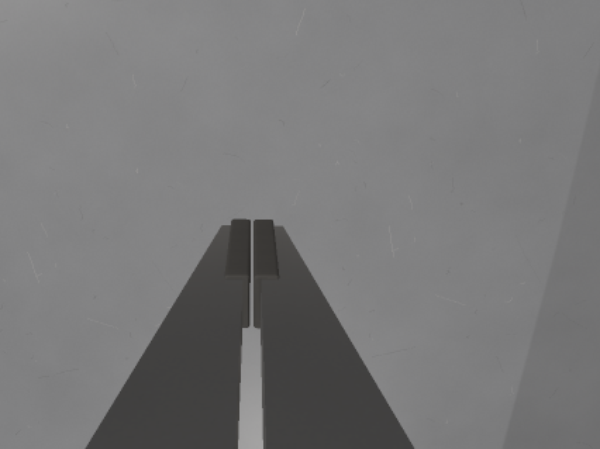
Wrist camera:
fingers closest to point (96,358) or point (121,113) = Point (121,113)
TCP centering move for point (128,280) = Left 0.055 m; down 0.046 m
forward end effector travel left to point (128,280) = 0.064 m
